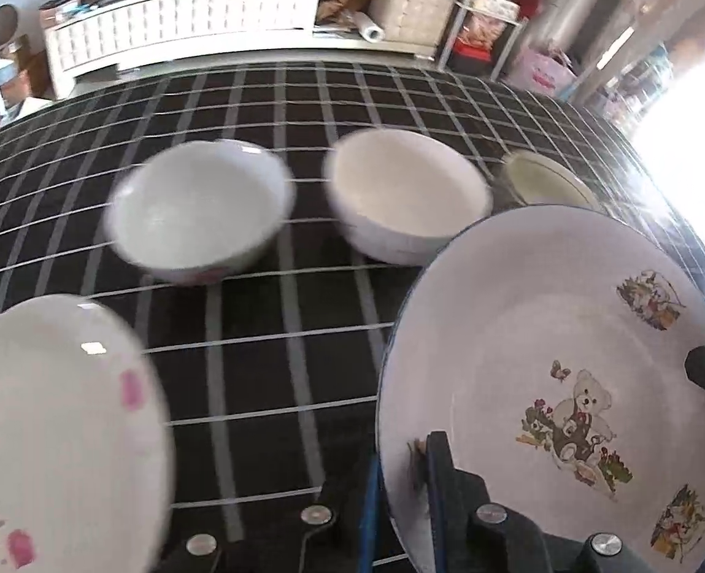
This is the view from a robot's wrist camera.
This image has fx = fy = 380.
Does the surface at (349, 521) lie beyond 12 cm of the camera?
A) No
B) Yes
A

Next: the surface at (488, 349) or the surface at (363, 259), which is closer to the camera?
A) the surface at (488, 349)
B) the surface at (363, 259)
A

How far does the surface at (314, 53) lie from the point of view of this shot?
A) 144.5 cm
B) 228.9 cm
C) 362.8 cm
A

So how far away from us is the surface at (343, 254) in this picture?
A) 27.3 cm
B) 50.8 cm
A

Range to the surface at (117, 213)?
A) 32.7 cm
B) 12.4 cm
C) 7.6 cm
D) 20.1 cm
D

How far is the surface at (90, 448) from where the picture was taken?
A) 61.2 cm
B) 30.3 cm
C) 7.4 cm
D) 15.0 cm
D

